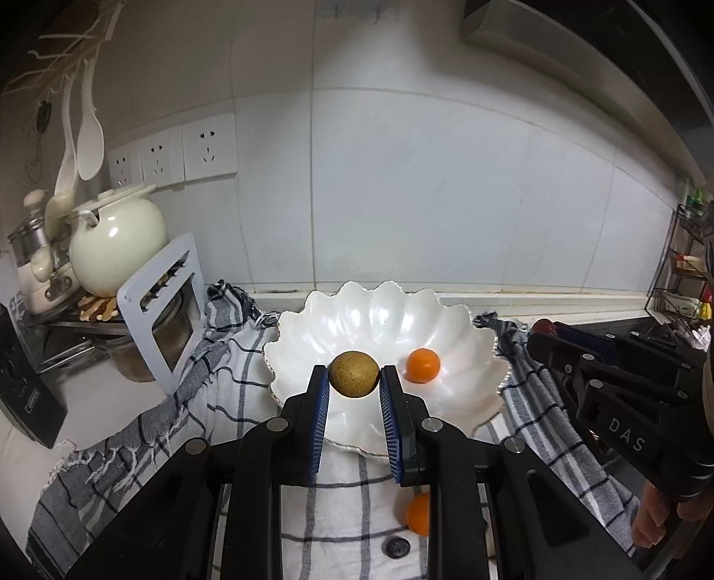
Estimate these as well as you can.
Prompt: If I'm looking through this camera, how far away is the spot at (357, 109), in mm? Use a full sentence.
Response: The spot at (357, 109) appears at a camera distance of 294 mm.

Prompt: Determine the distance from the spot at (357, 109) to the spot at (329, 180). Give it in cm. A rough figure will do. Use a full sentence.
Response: The distance separating the spot at (357, 109) and the spot at (329, 180) is roughly 11 cm.

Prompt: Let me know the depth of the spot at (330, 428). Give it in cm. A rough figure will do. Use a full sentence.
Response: The distance between the lens and the spot at (330, 428) is 26 cm.

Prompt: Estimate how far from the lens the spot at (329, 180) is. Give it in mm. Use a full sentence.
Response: The camera sees the spot at (329, 180) at a depth of 348 mm.

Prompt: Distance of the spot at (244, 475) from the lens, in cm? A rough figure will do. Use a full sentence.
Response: The spot at (244, 475) has a depth from the camera of 5 cm.

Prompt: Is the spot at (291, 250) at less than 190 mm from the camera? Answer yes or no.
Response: no

